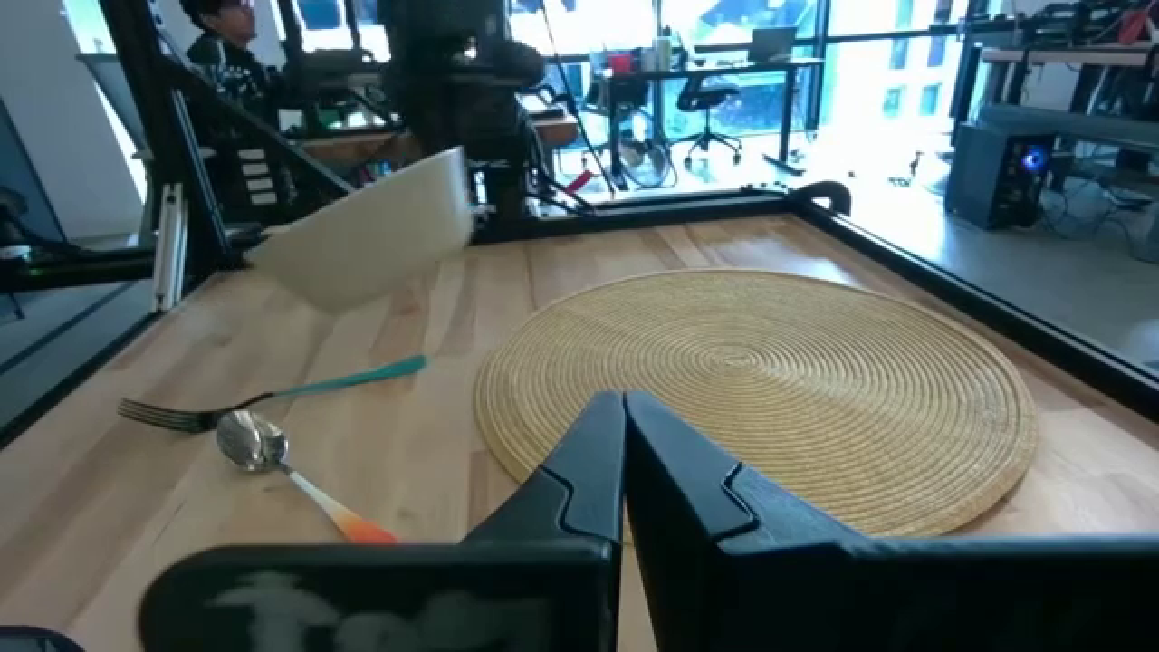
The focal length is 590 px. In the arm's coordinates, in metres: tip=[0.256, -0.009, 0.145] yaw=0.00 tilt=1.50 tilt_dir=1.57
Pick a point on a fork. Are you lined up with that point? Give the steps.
Fork: pixel (191, 422)
Where the gripper would land, going straight down: below the picture
Error right in the picture ≈ -0.300 m
Error up in the picture ≈ 0.252 m
Picture right, in the arm's axes = (cos(yaw), sin(yaw)) = (cos(0.00), sin(0.00)) = (1.000, 0.000)
Picture up, in the arm's axes = (-sin(yaw), cos(yaw)) = (0.000, 1.000)
Move = error right × picture right + error up × picture up = -0.300 × (1.000, 0.000) + 0.252 × (0.000, 1.000) = (-0.300, 0.252) m
New position = tip + move = (0.256, -0.009) + (-0.300, 0.252) = (-0.044, 0.243) m
Distance to move = √((-0.300)² + 0.252²) = 0.392 m
Lined up (within 0.02 m)? 0.392 ≥ 0.02, so no
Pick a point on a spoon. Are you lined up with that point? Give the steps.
Spoon: pixel (250, 441)
Where the gripper would land, going straight down: below the picture
Error right in the picture ≈ -0.229 m
Error up in the picture ≈ 0.208 m
Picture right, in the arm's axes = (cos(yaw), sin(yaw)) = (cos(0.00), sin(0.00)) = (1.000, 0.000)
Picture up, in the arm's axes = (-sin(yaw), cos(yaw)) = (0.000, 1.000)
Move = error right × picture right + error up × picture up = -0.229 × (1.000, 0.000) + 0.208 × (0.000, 1.000) = (-0.229, 0.208) m
New position = tip + move = (0.256, -0.009) + (-0.229, 0.208) = (0.027, 0.199) m
Distance to move = √((-0.229)² + 0.208²) = 0.309 m
Lined up (within 0.02 m)? 0.309 ≥ 0.02, so no
